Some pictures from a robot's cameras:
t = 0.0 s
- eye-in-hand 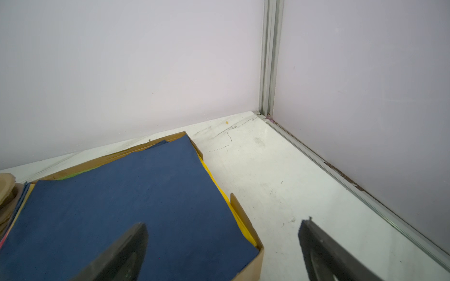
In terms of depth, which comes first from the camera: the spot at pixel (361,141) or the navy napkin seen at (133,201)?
The closer one is the navy napkin seen at (133,201).
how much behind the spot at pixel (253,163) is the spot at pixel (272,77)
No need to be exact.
Close to 14 cm.
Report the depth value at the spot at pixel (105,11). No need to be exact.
It's 28 cm away.
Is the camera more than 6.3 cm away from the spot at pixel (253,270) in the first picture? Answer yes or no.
Yes
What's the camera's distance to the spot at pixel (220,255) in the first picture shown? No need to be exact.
That's 14 cm.
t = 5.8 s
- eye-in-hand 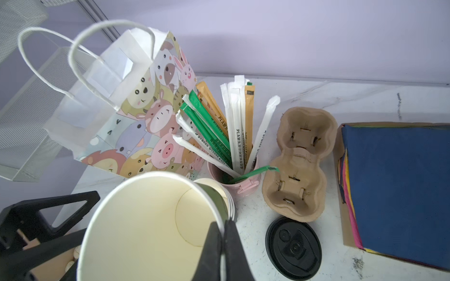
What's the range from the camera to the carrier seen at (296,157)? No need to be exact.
Maybe 32 cm.
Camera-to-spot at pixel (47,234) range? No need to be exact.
Estimated at 20 cm.
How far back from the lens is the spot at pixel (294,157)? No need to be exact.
About 33 cm from the camera.
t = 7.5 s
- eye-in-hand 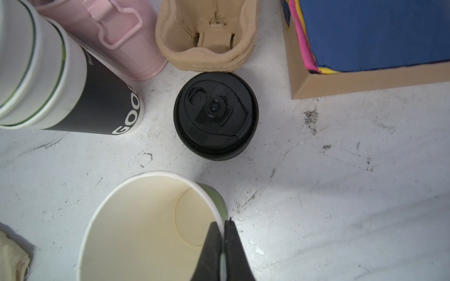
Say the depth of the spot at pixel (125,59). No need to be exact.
Roughly 19 cm from the viewpoint.
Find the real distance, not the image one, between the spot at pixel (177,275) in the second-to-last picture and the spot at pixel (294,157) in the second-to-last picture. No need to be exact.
Just about 27 cm.
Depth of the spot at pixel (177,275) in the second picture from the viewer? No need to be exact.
The spot at pixel (177,275) in the second picture sits about 13 cm away.
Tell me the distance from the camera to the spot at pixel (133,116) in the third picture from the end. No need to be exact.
It's about 39 cm away.
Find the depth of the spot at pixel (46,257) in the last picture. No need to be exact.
About 22 cm from the camera.
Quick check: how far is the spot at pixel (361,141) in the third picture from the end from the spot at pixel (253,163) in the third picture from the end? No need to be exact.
~19 cm
